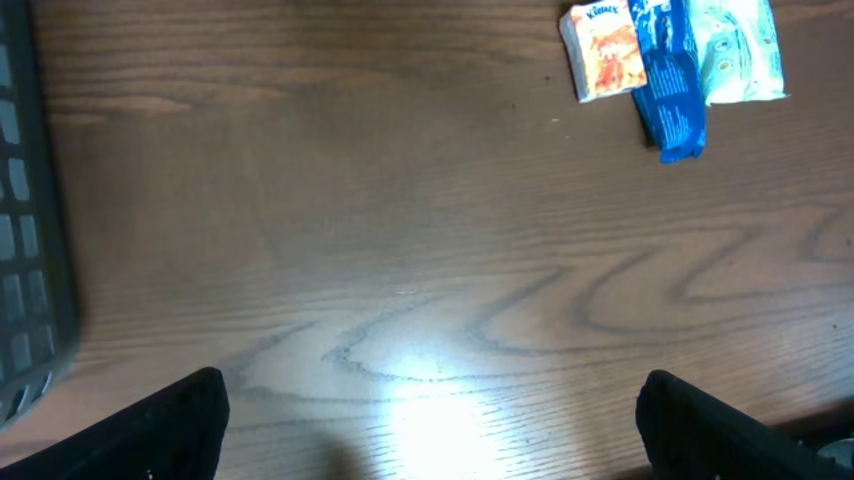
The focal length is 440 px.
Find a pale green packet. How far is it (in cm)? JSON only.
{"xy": [730, 22], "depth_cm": 37.2}
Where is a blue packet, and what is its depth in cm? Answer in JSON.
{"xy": [669, 100], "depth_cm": 36.4}
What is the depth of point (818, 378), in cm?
42.8
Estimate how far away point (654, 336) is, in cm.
39.9
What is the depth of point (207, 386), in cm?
8.9
